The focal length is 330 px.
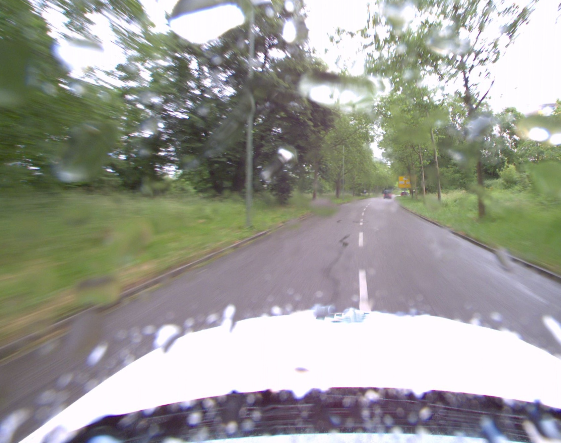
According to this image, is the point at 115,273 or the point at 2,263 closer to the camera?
the point at 115,273

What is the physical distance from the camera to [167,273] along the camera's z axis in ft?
21.6

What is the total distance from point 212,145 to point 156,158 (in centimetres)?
517

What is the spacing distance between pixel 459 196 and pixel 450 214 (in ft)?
36.8

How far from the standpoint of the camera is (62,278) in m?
5.48

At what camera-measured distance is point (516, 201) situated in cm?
1332

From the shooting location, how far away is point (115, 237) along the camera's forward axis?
916cm

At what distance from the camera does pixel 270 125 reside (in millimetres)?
21830

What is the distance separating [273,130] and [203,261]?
15841mm

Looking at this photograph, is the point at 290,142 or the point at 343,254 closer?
the point at 343,254

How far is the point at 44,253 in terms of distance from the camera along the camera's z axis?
7.44 metres

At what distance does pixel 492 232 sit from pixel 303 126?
15.2 metres

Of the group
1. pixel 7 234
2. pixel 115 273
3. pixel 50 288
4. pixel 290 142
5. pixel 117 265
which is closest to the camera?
pixel 50 288

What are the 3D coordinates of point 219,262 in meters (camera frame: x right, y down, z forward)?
(-1.25, 0.85, 7.53)

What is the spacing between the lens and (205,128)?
20.9 meters

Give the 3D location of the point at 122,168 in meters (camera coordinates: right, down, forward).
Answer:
(-14.86, -5.22, 34.33)

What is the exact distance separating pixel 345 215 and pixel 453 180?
21.8 metres

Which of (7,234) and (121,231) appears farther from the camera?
(121,231)

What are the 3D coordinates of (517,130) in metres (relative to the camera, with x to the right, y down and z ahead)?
(30.80, -11.53, 36.77)

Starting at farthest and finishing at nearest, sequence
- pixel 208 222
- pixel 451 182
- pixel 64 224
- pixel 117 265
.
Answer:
1. pixel 451 182
2. pixel 208 222
3. pixel 64 224
4. pixel 117 265

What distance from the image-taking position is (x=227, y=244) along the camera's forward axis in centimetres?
931

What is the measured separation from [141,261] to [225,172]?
20.4 meters

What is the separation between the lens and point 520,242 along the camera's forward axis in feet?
24.1
